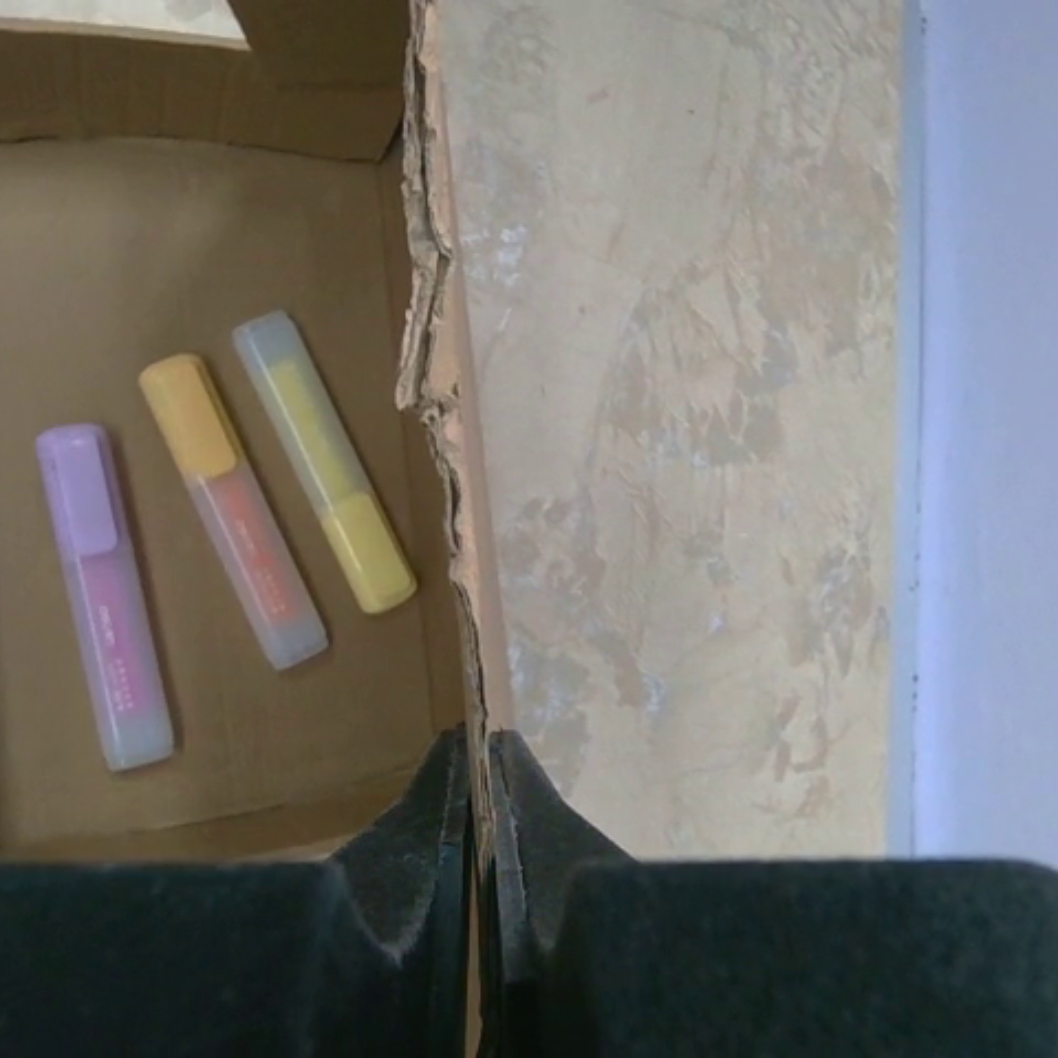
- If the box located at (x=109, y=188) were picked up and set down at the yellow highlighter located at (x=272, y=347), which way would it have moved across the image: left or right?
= right
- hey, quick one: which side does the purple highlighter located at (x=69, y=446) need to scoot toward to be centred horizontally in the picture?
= right
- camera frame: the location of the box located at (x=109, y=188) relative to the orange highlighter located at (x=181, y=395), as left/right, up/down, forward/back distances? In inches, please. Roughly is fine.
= 1 to the left / 3 up / 0 forward
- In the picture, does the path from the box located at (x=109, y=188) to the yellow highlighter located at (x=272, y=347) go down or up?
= down
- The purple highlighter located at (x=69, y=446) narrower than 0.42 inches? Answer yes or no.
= no
